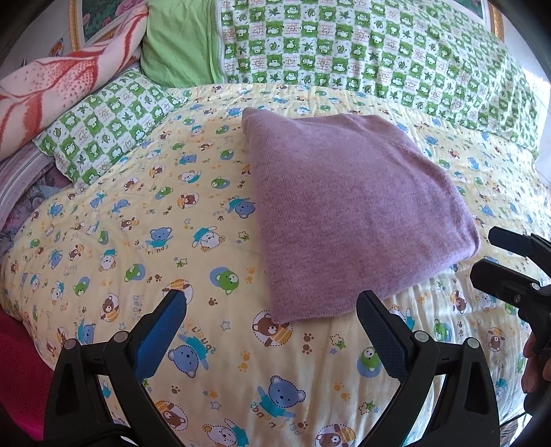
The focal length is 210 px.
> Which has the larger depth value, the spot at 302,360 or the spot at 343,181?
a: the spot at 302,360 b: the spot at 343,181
b: the spot at 343,181
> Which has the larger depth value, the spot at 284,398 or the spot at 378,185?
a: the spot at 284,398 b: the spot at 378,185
b: the spot at 378,185
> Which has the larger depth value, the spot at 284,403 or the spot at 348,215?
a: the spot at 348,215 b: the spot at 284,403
a: the spot at 348,215
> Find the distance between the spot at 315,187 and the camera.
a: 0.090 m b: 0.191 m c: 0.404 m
b: 0.191 m
